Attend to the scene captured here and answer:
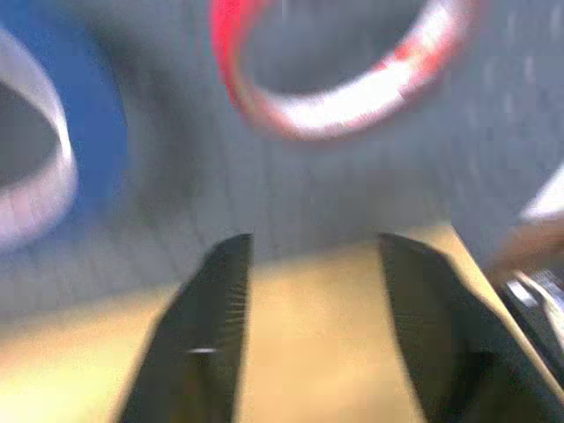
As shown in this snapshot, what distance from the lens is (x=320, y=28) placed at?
15.2 cm

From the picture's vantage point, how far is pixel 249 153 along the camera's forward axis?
19.7 centimetres

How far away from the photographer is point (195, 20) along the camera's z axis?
5.31 inches

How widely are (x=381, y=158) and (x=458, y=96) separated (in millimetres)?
57

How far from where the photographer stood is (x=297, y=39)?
15.2 centimetres

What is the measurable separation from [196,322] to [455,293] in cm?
5.3

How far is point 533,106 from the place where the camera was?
221 millimetres

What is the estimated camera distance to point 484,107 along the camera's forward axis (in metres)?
0.216

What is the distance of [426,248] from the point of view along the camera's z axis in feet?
0.284

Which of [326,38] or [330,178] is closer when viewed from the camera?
[326,38]

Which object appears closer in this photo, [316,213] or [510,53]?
[510,53]

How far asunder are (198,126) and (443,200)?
0.207m

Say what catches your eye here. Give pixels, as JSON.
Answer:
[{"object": "red ring", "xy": [340, 66]}]

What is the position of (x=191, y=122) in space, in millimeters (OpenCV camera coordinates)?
(-42, -43, 168)

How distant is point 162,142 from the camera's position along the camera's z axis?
0.173m

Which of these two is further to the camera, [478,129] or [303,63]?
[478,129]

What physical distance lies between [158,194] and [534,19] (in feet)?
0.722

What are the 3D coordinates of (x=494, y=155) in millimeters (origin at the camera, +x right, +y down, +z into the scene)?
(158, -40, 251)
